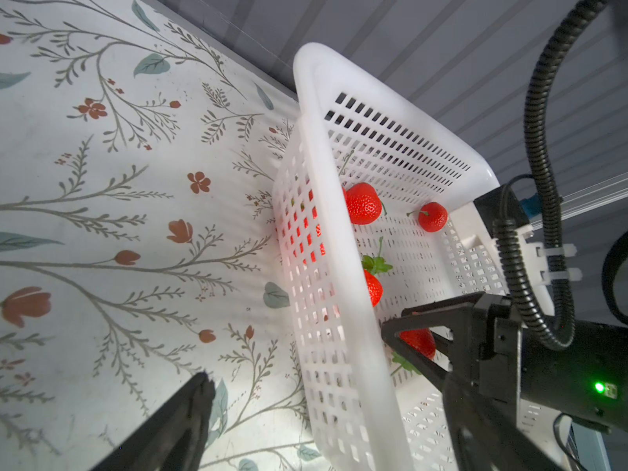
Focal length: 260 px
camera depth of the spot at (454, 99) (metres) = 0.364
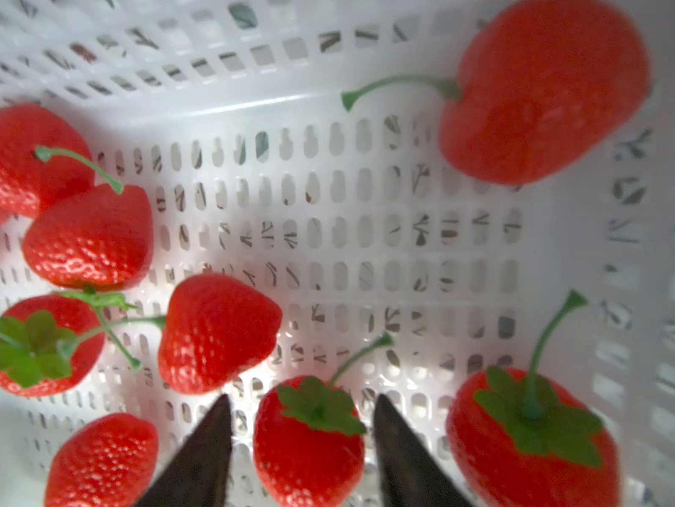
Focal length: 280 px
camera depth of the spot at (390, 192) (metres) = 0.101
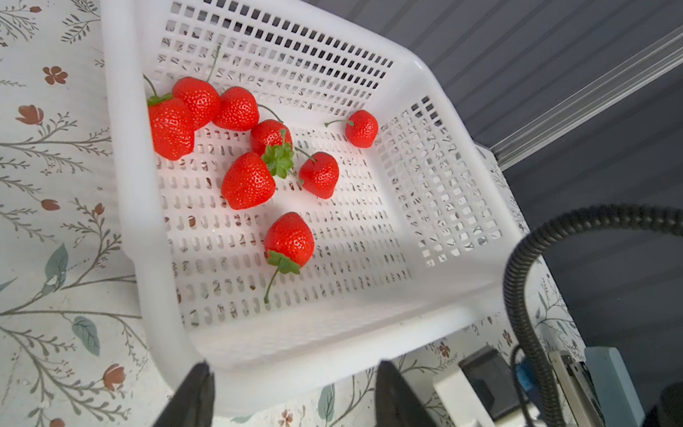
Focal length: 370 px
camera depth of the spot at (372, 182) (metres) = 0.432
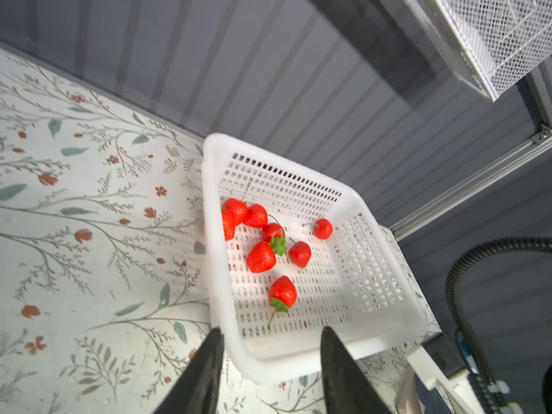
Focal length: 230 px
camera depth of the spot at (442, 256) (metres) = 0.722
